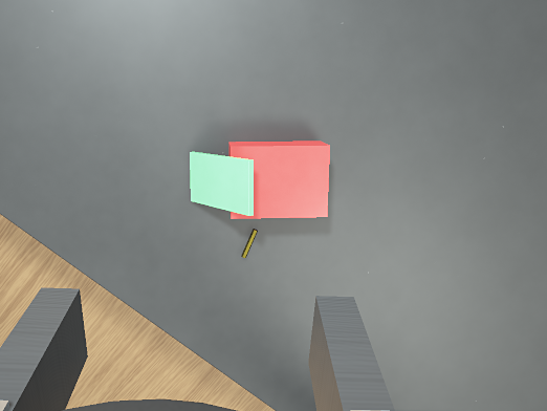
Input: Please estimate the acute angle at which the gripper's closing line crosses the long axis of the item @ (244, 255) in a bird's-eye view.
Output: 69 degrees
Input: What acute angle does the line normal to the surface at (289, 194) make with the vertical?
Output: 0 degrees
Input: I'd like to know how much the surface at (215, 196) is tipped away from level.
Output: 49 degrees
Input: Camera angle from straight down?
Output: 15 degrees
